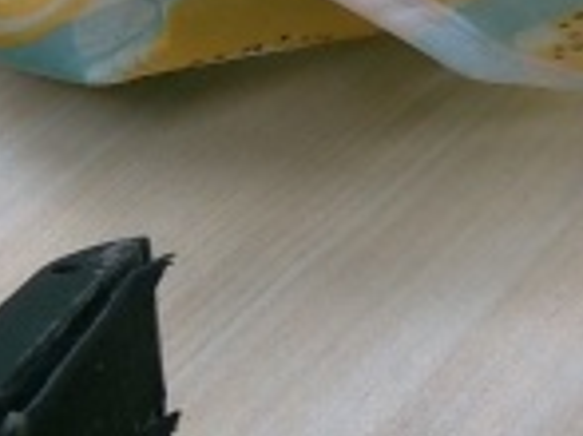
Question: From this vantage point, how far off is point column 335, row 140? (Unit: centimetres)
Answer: 17.2

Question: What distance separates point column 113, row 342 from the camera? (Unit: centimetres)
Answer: 8.9

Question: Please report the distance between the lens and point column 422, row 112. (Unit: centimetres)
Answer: 17.0

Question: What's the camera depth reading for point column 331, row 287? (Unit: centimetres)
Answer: 15.5

